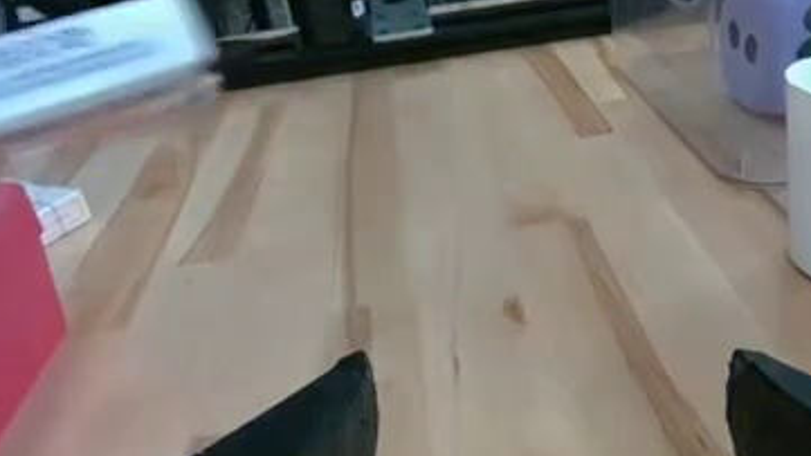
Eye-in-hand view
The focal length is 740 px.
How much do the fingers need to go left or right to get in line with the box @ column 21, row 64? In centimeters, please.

Close to 11.7 centimeters left.

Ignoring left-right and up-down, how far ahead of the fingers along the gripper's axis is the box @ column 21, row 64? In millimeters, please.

About 72 millimeters, forward only.

